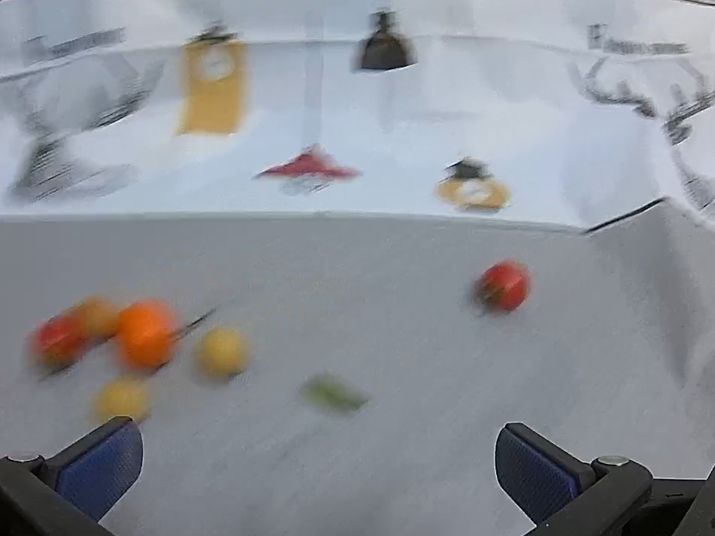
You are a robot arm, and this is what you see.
Q1. Depth to the red fruit seen at column 502, row 289, please. No need to be exact.
A1. 34 cm.

Q2. Looking at the red fruit seen at column 502, row 289, how wide is it? No need to be exact.
A2. 3 cm.

